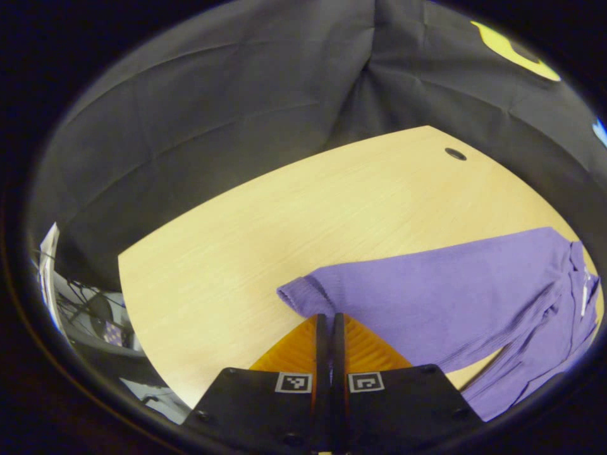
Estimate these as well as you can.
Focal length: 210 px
i need the depth for point column 198, row 194
1) 0.261 metres
2) 0.431 metres
3) 0.710 metres
3

Identify whichever of point column 432, row 266 and point column 388, row 207 lies farther from the camera.
1) point column 388, row 207
2) point column 432, row 266
1

What's the straight distance from point column 240, row 268 over to point column 389, row 208?
1) 0.909 metres
2) 0.542 metres
3) 0.192 metres
4) 0.323 metres
3

Could you check if point column 455, row 162 is closer to the camera than 0.8 metres?
1) Yes
2) No
1

